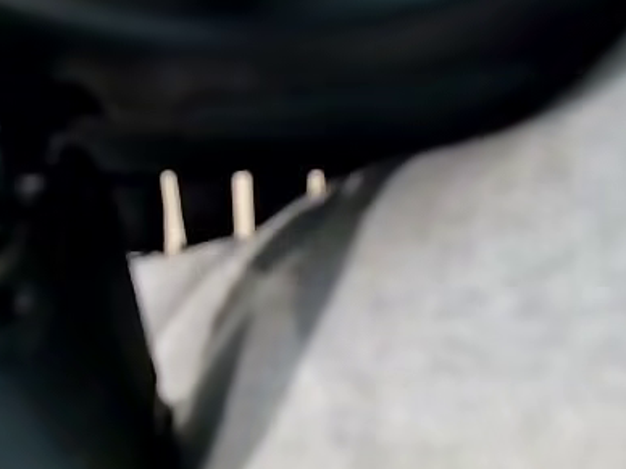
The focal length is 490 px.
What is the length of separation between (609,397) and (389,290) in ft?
0.098

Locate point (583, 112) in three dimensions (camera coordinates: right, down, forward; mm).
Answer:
(36, -16, 70)

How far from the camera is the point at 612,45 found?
66 mm

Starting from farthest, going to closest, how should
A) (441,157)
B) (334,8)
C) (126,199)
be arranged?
(126,199) > (441,157) > (334,8)

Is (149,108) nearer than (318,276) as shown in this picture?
Yes

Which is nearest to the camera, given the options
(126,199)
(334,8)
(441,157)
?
(334,8)

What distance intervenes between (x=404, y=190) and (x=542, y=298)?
0.026 metres

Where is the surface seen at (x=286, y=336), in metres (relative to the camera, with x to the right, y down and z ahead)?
(-0.005, 0.017, 0.082)

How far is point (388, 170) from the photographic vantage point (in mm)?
83

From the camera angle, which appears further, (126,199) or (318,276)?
(126,199)

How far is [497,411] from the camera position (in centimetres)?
6.2

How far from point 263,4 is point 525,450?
0.058 metres

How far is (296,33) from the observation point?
5.3 cm

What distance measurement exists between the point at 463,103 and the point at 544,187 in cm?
1.5

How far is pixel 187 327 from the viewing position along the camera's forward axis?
9.8 centimetres

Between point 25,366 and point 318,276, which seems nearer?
point 25,366

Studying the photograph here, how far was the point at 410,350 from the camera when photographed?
7.1 cm

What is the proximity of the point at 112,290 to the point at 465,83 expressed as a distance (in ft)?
0.180

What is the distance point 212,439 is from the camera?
8.4 centimetres

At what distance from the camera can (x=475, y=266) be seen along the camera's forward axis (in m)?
0.069

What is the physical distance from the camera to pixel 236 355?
87 millimetres

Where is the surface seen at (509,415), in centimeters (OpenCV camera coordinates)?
(2.4, 2.2, 6.1)

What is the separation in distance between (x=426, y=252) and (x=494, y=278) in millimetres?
10
